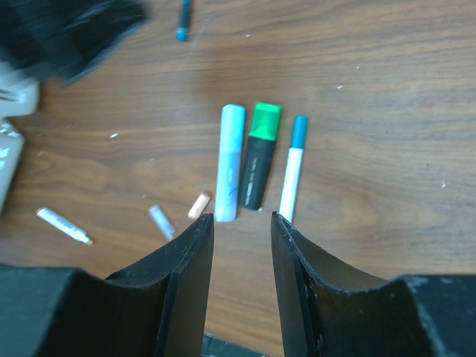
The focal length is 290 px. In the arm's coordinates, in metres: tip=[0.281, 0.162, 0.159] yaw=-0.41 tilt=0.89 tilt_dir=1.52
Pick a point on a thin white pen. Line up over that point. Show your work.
Thin white pen: pixel (289, 187)
Going straight down, the gripper lands at: (303, 193)
Offset right in the picture ≈ -0.011 m
Offset up in the picture ≈ 0.006 m
Picture right, in the arm's axes = (cos(yaw), sin(yaw)) = (cos(-0.41), sin(-0.41)) = (0.917, -0.399)
Picture up, in the arm's axes = (-sin(yaw), cos(yaw)) = (0.399, 0.917)
Move = offset right · picture right + offset up · picture up = -0.011 · (0.917, -0.399) + 0.006 · (0.399, 0.917) = (-0.008, 0.010) m
New position = tip + move = (0.281, 0.162) + (-0.008, 0.010) = (0.273, 0.172) m
Length of the move = √((-0.008)² + 0.010²) = 0.013 m
Lined up already (within 0.02 m)? 0.013 < 0.02, so yes
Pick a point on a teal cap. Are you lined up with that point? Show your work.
Teal cap: pixel (297, 131)
Going straight down, the gripper lands at: (303, 193)
Offset right in the picture ≈ -0.004 m
Offset up in the picture ≈ 0.058 m
Picture right, in the arm's axes = (cos(yaw), sin(yaw)) = (cos(-0.41), sin(-0.41)) = (0.917, -0.399)
Picture up, in the arm's axes = (-sin(yaw), cos(yaw)) = (0.399, 0.917)
Move = offset right · picture right + offset up · picture up = -0.004 · (0.917, -0.399) + 0.058 · (0.399, 0.917) = (0.019, 0.055) m
New position = tip + move = (0.281, 0.162) + (0.019, 0.055) = (0.300, 0.217) m
Length of the move = √(0.019² + 0.055²) = 0.058 m
Lined up (within 0.02 m)? 0.058 ≥ 0.02, so no
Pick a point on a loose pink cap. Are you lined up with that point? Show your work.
Loose pink cap: pixel (198, 204)
Going straight down, the gripper lands at: (303, 193)
Offset right in the picture ≈ -0.113 m
Offset up in the picture ≈ -0.016 m
Picture right, in the arm's axes = (cos(yaw), sin(yaw)) = (cos(-0.41), sin(-0.41)) = (0.917, -0.399)
Picture up, in the arm's axes = (-sin(yaw), cos(yaw)) = (0.399, 0.917)
Move = offset right · picture right + offset up · picture up = -0.113 · (0.917, -0.399) + (-0.016) · (0.399, 0.917) = (-0.110, 0.030) m
New position = tip + move = (0.281, 0.162) + (-0.110, 0.030) = (0.171, 0.192) m
Length of the move = √((-0.110)² + 0.030²) = 0.114 m
Lined up (within 0.02 m)? 0.114 ≥ 0.02, so no
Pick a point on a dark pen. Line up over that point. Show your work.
Dark pen: pixel (256, 178)
Going straight down, the gripper lands at: (303, 193)
Offset right in the picture ≈ -0.044 m
Offset up in the picture ≈ 0.015 m
Picture right, in the arm's axes = (cos(yaw), sin(yaw)) = (cos(-0.41), sin(-0.41)) = (0.917, -0.399)
Picture up, in the arm's axes = (-sin(yaw), cos(yaw)) = (0.399, 0.917)
Move = offset right · picture right + offset up · picture up = -0.044 · (0.917, -0.399) + 0.015 · (0.399, 0.917) = (-0.034, 0.031) m
New position = tip + move = (0.281, 0.162) + (-0.034, 0.031) = (0.247, 0.193) m
Length of the move = √((-0.034)² + 0.031²) = 0.046 m
Lined up already (within 0.02 m)? 0.046 ≥ 0.02, so no
